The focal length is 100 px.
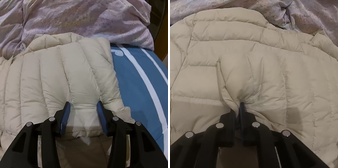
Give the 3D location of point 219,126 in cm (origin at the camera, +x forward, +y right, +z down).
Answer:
(7.4, -2.8, 3.6)

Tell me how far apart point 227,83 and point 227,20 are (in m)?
0.12

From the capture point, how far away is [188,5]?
0.13 metres

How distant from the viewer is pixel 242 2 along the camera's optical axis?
153 millimetres

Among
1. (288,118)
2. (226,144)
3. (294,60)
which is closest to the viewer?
(226,144)

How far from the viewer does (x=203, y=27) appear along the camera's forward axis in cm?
13.0

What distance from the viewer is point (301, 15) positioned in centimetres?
18.8

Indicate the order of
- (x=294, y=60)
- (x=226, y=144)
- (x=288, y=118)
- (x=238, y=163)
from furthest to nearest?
(x=294, y=60) → (x=288, y=118) → (x=238, y=163) → (x=226, y=144)

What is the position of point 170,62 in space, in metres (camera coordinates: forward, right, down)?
(0.103, -0.120, -0.033)

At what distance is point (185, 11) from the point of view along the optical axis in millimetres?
138

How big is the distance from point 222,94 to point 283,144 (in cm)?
8.4

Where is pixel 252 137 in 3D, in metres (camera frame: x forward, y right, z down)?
(0.070, 0.000, 0.042)

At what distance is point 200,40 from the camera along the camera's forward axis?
12.8cm

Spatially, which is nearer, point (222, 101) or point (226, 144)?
point (226, 144)

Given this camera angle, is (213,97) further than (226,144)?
Yes

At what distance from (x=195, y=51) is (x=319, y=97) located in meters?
0.21

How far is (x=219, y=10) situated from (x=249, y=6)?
70 millimetres

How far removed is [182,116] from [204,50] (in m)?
0.10

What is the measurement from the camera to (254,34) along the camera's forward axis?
0.15 m

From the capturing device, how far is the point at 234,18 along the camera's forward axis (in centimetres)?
14.4

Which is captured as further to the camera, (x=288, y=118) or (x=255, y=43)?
(x=255, y=43)

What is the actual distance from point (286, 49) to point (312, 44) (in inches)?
3.64

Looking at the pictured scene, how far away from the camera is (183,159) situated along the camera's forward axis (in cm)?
3.5
